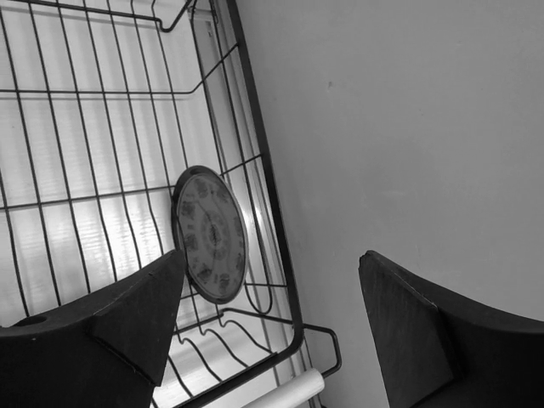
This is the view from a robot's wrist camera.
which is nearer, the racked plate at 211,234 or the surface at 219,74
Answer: The racked plate at 211,234.
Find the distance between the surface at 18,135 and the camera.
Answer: Approx. 0.330m.
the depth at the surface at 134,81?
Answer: Approx. 0.400m.
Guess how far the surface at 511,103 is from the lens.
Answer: Approx. 0.237m.
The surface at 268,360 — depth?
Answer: Approx. 0.301m.
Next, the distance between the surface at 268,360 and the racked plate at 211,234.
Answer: Approx. 0.143m.
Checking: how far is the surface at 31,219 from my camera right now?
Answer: Approx. 0.328m.
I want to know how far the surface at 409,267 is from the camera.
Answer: Approx. 0.344m.
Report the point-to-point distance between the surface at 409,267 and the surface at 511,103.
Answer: Approx. 0.176m.
